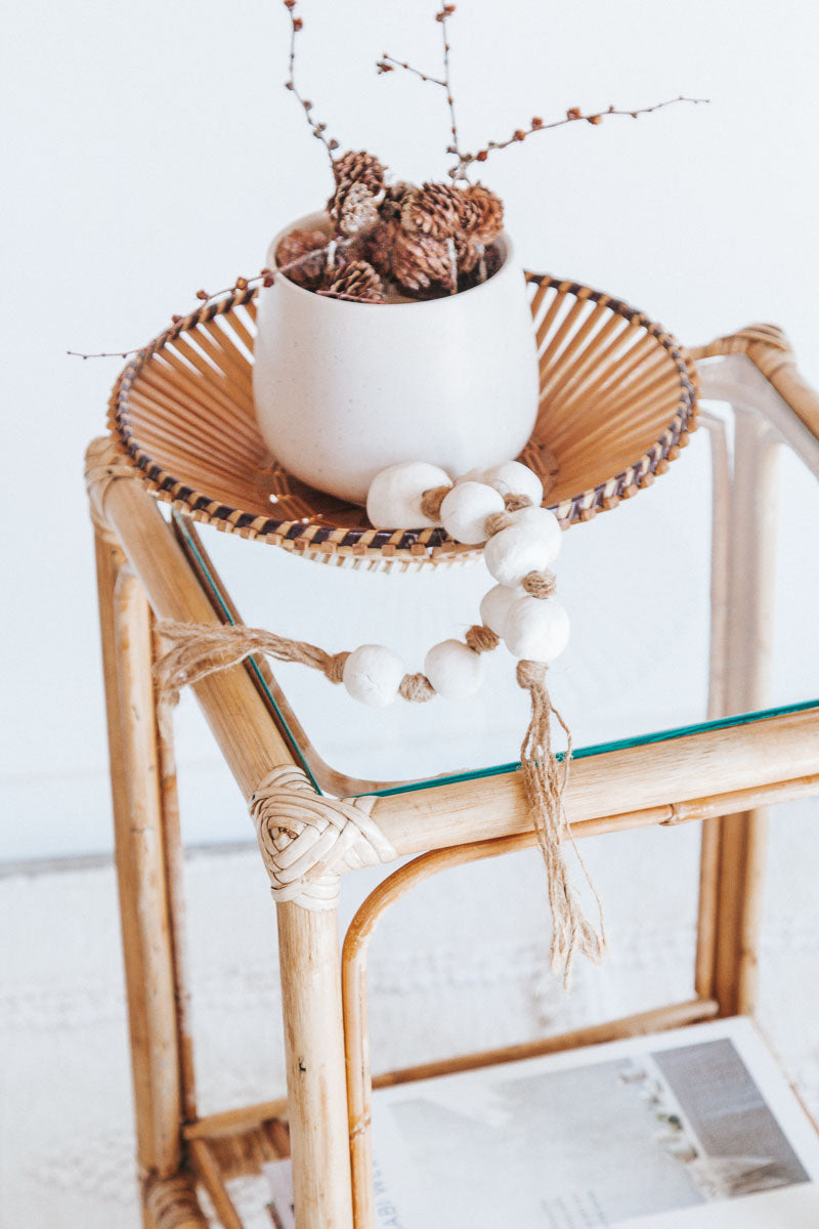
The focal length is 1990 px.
Prompt: From where this photo was taken, how far away is the twine tassel @ [554, 829]?
Response: Roughly 90.9 centimetres.

Prompt: the depth at the wooden bead garland @ [450, 660]?
Response: Roughly 96.7 centimetres.

Prompt: Less than 60 centimetres from the camera: is that where the white wooden bead @ [403, 494] is?
Response: Nope.

Prompt: Tell me the distance from the camera to pixel [585, 673].
Response: Roughly 101.1 centimetres.

Prompt: Give me the depth of pixel [644, 366].
Response: Roughly 114.8 centimetres.

Prompt: What distance is the white ceramic planter from the camera at?
Response: Roughly 101.9 centimetres.

Prompt: distance camera the rattan fan-shaped tray
Response: Roughly 108.9 centimetres.

